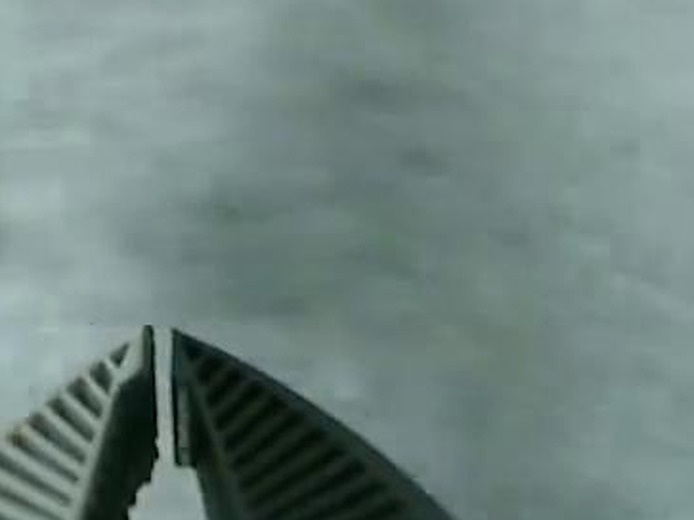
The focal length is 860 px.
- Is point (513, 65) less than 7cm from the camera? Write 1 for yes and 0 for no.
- 0
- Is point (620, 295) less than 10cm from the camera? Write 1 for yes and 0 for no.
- 0
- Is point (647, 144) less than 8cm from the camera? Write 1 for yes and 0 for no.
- 0
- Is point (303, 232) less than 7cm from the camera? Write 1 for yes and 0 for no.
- 0
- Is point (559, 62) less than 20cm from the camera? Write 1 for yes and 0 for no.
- 1
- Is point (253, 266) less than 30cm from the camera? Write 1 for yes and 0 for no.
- 1
